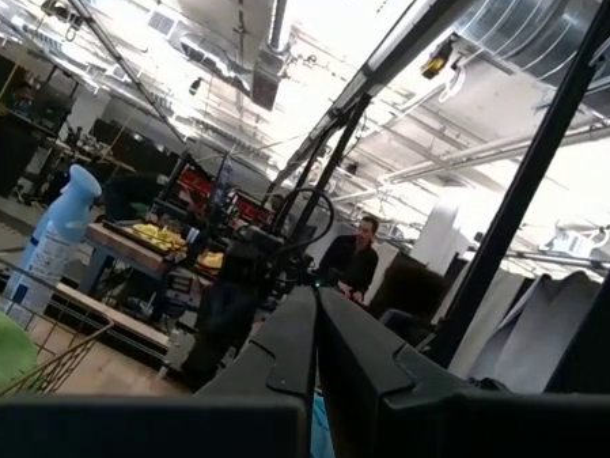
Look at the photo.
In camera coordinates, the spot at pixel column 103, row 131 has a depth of 525.7 centimetres.
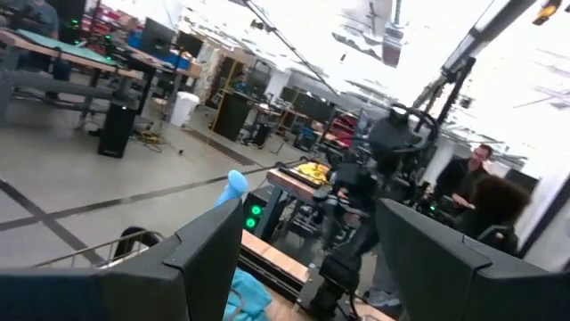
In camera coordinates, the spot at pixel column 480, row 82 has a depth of 456.1 centimetres.
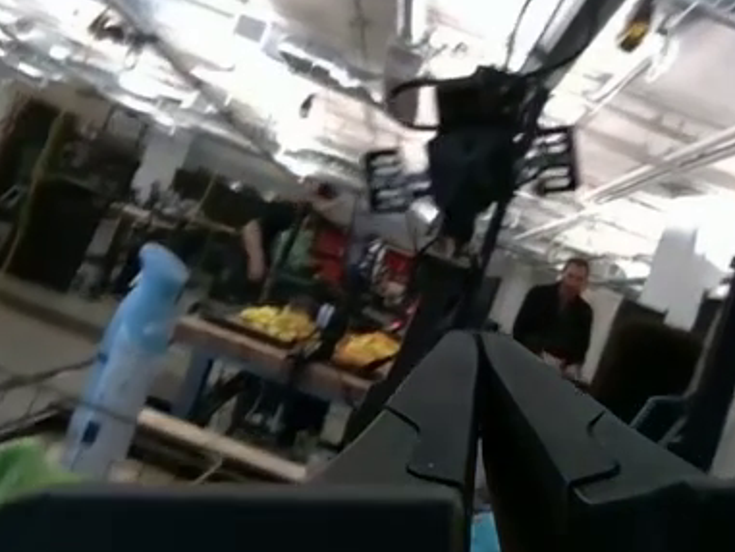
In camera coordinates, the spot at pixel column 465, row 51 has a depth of 428.2 centimetres.
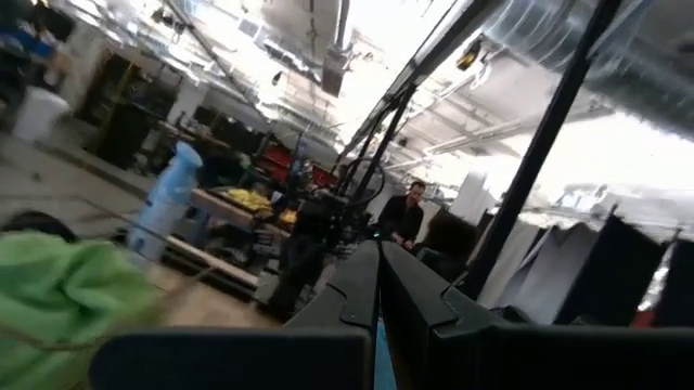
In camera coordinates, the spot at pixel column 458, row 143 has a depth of 543.2 centimetres.
